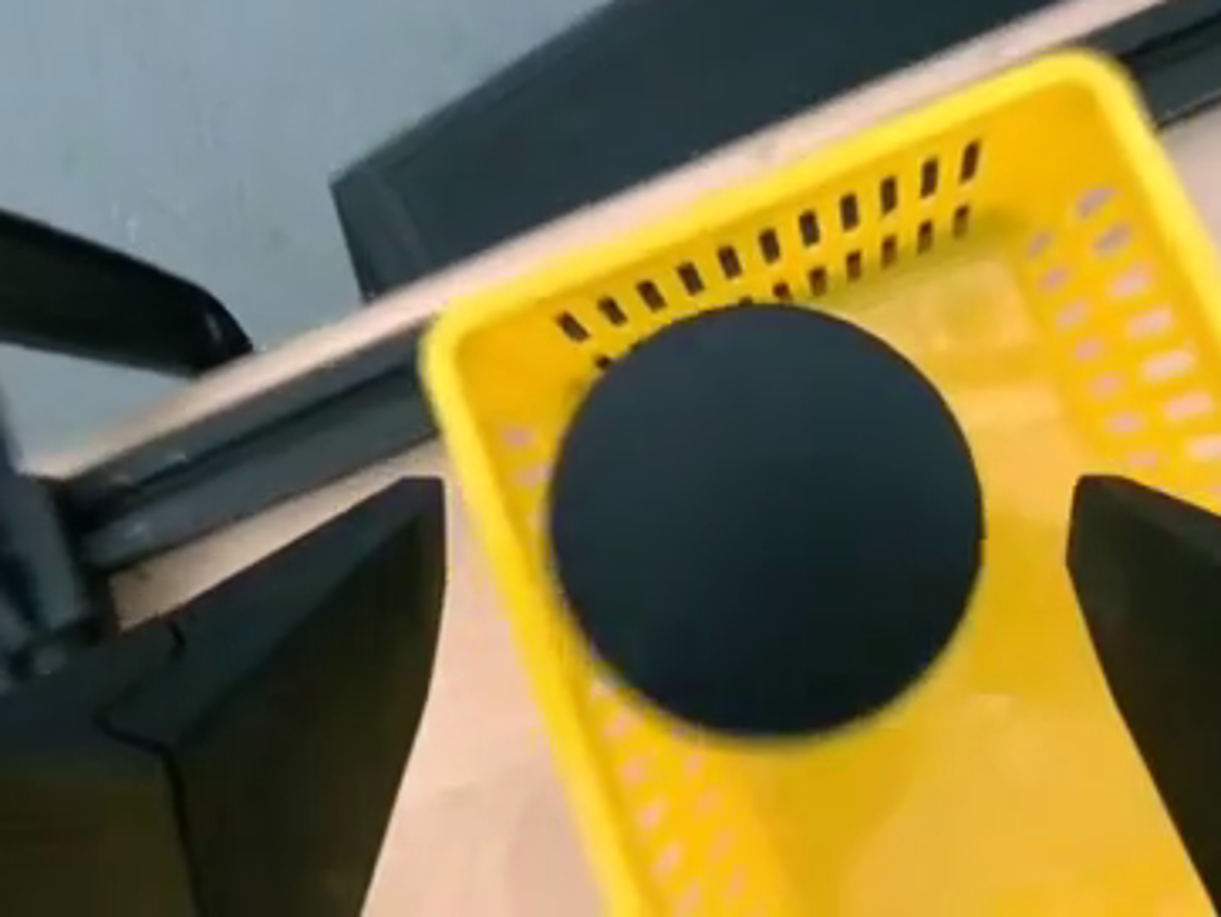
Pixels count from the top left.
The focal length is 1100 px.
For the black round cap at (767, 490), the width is 4.7 centimetres.
